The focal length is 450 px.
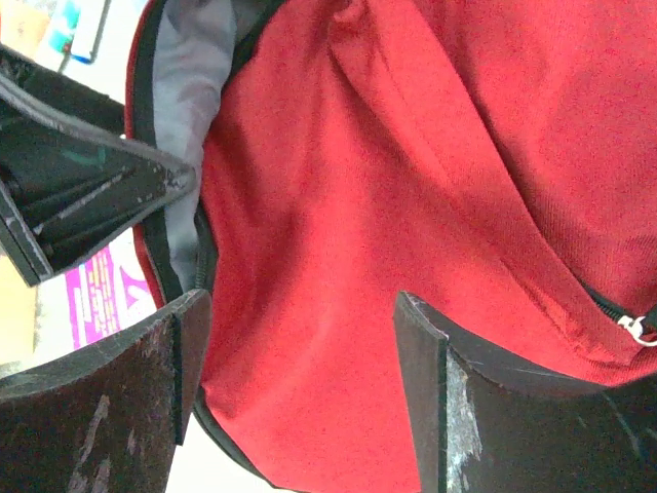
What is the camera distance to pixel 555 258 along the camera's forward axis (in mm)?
195

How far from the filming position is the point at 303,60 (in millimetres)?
269

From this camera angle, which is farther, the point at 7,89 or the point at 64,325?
the point at 64,325

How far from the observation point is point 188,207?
0.216m

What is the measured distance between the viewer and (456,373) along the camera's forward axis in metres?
0.083

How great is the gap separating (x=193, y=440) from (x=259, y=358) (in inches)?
6.47

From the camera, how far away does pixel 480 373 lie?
0.077 m

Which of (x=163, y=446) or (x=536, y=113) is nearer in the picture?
(x=163, y=446)

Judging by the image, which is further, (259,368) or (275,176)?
(275,176)

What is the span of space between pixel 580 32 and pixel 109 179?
0.207 m

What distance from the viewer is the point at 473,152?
8.33 inches

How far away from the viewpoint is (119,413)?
0.276ft

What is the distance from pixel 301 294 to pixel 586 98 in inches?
6.40

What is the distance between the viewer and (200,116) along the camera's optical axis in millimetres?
239

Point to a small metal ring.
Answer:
(640,330)

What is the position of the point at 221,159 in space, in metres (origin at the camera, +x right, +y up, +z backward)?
(-0.067, 0.054, -0.277)

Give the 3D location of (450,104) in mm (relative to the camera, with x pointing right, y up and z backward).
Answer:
(58, 68, -212)

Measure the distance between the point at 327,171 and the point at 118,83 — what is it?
23.4 centimetres
